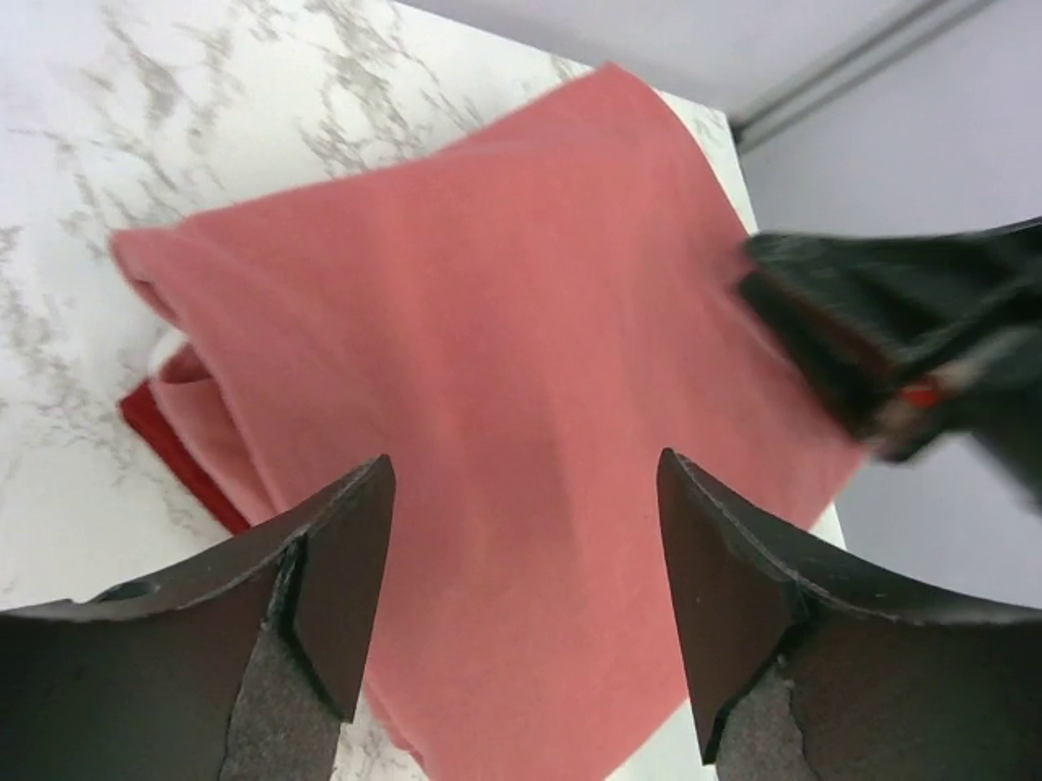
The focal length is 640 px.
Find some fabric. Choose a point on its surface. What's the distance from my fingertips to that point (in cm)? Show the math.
Where the fingertips would meet: at (522, 472), depth ≈ 14.9 cm
Fabric: at (505, 313), depth ≈ 24.2 cm
Forward = object depth - fingertip depth = 24.2 - 14.9 = 9.3 cm
Right of the fingertips ≈ -0.8 cm
Down from the fingertips ≈ -4.9 cm
Total distance = √(forward² + right² + down²) = √(9.3² + (-0.8)² + (-4.9)²) = 10.5 cm
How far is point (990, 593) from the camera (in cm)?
49.1
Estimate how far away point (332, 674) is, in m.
0.103
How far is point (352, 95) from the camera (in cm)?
32.1
